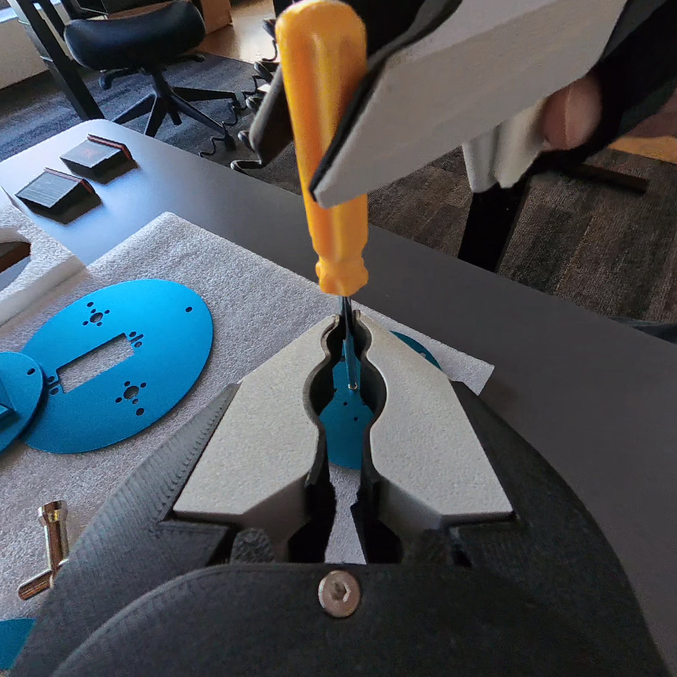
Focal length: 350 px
point (x=161, y=672) vs the yellow-handled screwdriver located at (x=313, y=105) farther: the yellow-handled screwdriver located at (x=313, y=105)
camera range to point (x=186, y=562): 5.7 centimeters
the metal cross key located at (x=51, y=541) depth from viewpoint: 15.2 centimeters
camera depth of point (x=454, y=385): 9.3 centimeters
